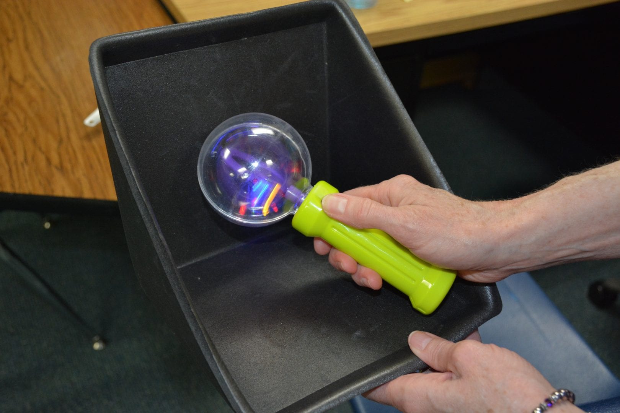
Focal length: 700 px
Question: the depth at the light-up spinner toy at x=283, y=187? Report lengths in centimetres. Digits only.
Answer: 59.5

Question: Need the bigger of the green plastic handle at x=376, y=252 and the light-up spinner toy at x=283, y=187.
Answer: light-up spinner toy

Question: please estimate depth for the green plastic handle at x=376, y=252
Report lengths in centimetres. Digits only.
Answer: 57.2

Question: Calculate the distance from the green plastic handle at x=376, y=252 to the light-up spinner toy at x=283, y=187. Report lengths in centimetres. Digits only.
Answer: 9.6

